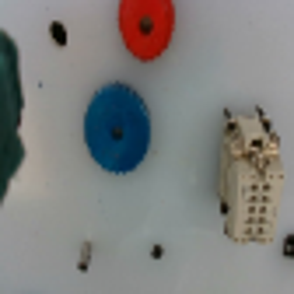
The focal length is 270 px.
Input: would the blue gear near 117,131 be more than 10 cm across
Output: no
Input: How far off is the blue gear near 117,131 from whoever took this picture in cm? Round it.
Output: 33 cm
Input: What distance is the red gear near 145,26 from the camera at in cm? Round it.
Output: 28 cm
